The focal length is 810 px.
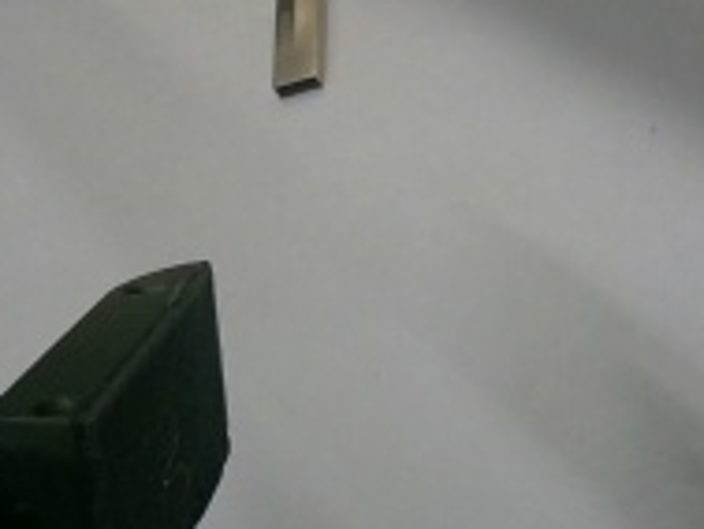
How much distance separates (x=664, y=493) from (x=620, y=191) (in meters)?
0.058

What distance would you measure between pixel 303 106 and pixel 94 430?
0.146 m

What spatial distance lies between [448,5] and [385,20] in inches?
0.65

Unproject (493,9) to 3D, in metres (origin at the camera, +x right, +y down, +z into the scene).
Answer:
(0.033, -0.058, 0.188)

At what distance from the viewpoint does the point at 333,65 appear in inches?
7.98

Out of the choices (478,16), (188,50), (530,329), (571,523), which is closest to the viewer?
(571,523)

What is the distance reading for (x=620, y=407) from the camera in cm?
13.0

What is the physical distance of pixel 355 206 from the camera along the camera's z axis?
0.178 m

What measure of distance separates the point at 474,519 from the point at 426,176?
7.4cm

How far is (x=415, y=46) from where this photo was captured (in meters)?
0.194

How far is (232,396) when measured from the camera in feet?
0.556

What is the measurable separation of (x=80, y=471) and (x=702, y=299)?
10.6 centimetres

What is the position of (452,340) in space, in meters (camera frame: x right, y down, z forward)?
(0.019, 0.014, 0.151)

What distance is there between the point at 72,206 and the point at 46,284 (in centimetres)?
2.3

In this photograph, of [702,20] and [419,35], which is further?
[419,35]

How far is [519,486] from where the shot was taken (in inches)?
5.18

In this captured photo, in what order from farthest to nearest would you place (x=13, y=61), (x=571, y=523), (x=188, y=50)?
(x=13, y=61) > (x=188, y=50) > (x=571, y=523)

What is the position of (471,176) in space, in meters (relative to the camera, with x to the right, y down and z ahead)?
(0.025, -0.018, 0.168)

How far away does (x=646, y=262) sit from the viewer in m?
0.141

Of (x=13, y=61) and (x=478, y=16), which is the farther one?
(x=13, y=61)

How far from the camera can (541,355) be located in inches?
5.56

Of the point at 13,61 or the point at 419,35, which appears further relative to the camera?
the point at 13,61

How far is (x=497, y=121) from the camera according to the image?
0.563 ft
